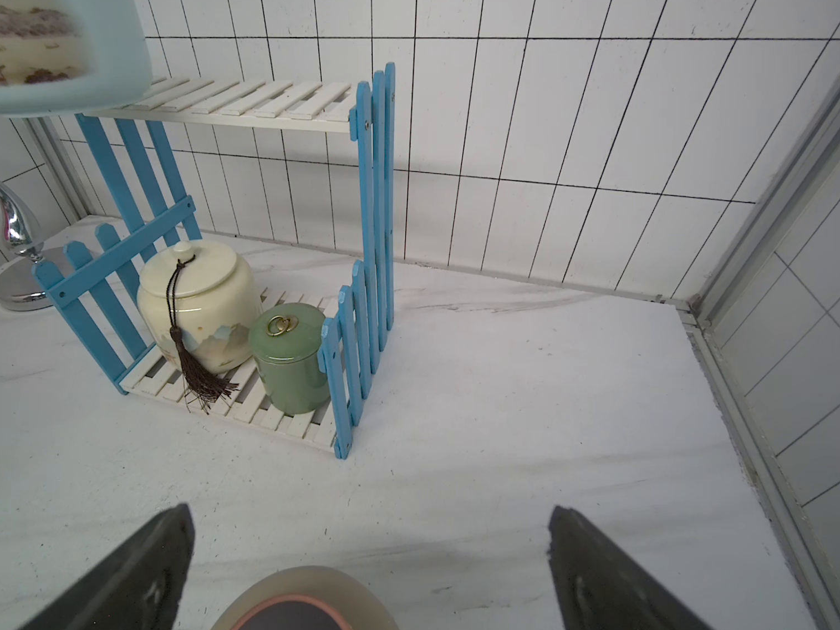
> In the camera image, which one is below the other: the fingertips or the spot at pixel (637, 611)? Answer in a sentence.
The spot at pixel (637, 611) appears below the fingertips in the camera image.
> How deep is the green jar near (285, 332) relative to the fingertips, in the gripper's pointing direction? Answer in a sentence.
The axial distance from the jaws to the green jar near (285, 332) is 25.4 cm.
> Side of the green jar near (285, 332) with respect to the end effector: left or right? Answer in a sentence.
In this image, the green jar near (285, 332) sits on the gripper's left.
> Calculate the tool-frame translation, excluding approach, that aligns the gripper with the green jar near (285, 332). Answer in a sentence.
Move the gripper 8.5 cm to the left and 8.4 cm down.
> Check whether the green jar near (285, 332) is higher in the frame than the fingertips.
Yes.
